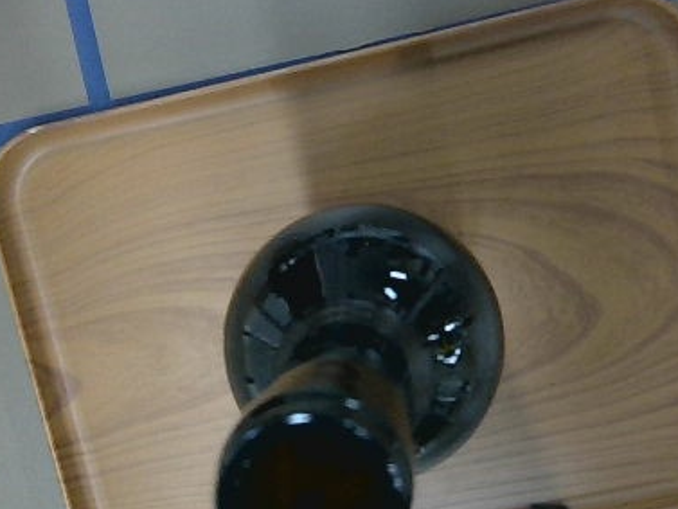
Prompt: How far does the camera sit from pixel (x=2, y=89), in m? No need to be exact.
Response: 0.37 m

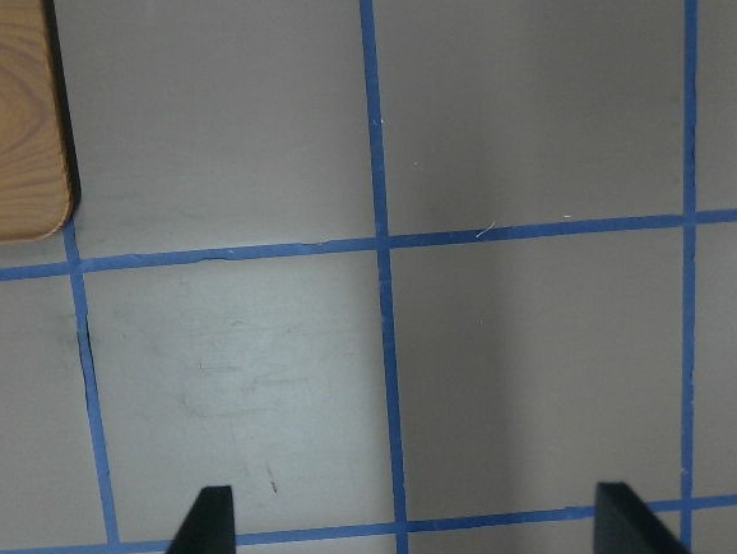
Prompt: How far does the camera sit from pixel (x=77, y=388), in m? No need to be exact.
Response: 0.47 m

